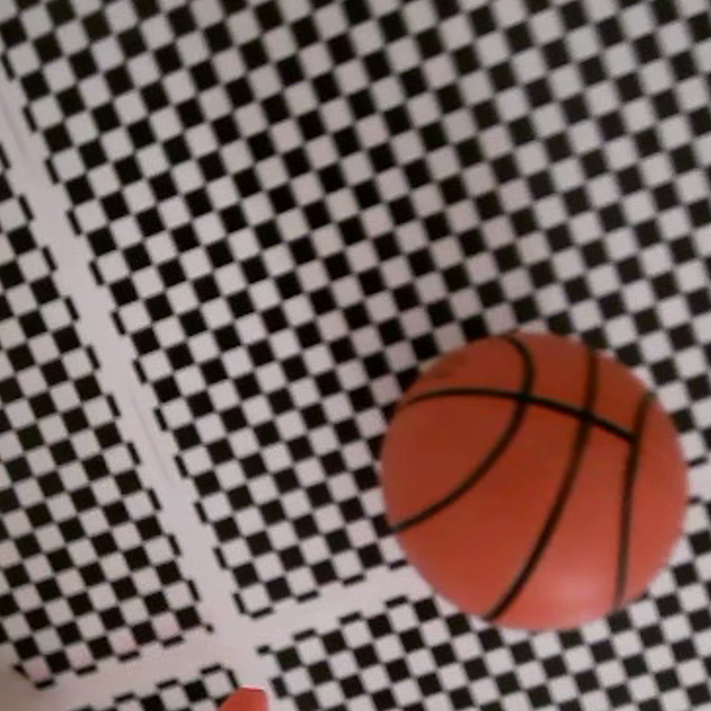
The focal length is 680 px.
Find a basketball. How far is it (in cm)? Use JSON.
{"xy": [536, 479], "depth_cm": 11.9}
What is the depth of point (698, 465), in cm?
17.7
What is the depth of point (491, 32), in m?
0.16
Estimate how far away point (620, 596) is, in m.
0.12
